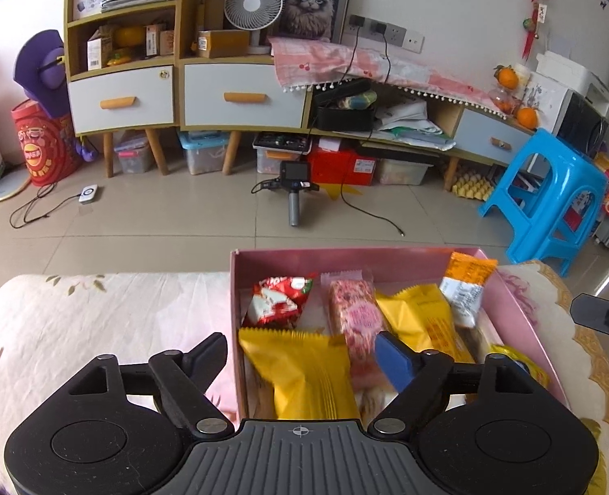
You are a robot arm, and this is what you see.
### Could you tell me how far apart the pink box @ (342, 261) and point (373, 94) really are? (Unit: mm) Number only.
772

### If I'm looking through this camera, how far away is the pink box @ (342, 261)? (Unit: mm) Number only.
260

### How far is it from point (245, 70) over to point (201, 25)? (Unit: mm) Number only.
249

### What's the depth of point (344, 256) in this frame? (Unit: mm) Number only.
257

### Any idea how far point (84, 410) is from point (344, 256)? (Unit: mm) Number only.
226

### Give me the range from the camera to point (84, 410). (Unit: mm) Number only.
52

